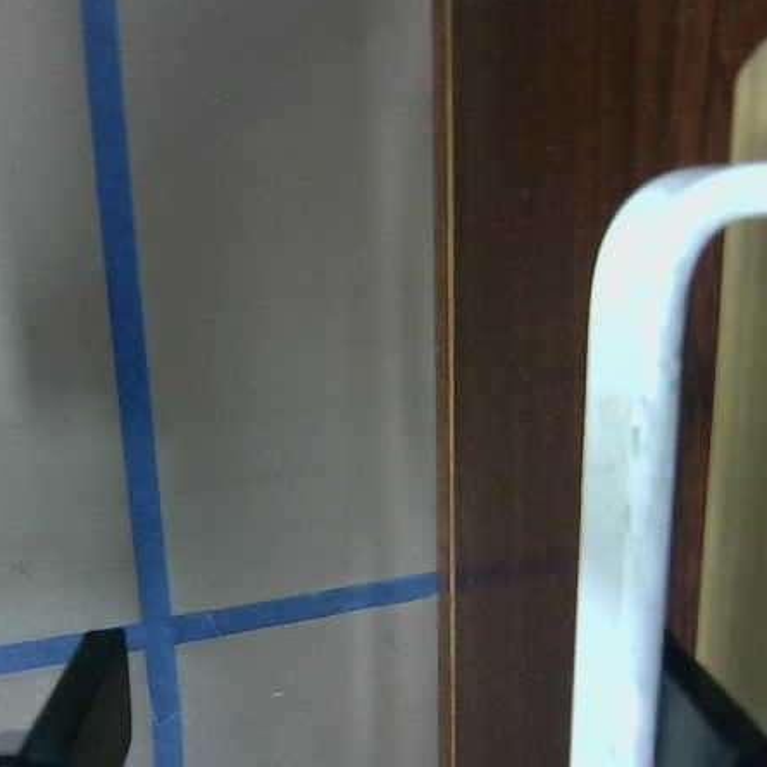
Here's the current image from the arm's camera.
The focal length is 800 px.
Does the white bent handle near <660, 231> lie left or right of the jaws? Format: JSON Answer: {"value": "right"}
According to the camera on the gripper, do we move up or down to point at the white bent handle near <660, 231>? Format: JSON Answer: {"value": "up"}
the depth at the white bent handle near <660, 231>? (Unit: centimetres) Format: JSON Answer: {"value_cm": 12.5}
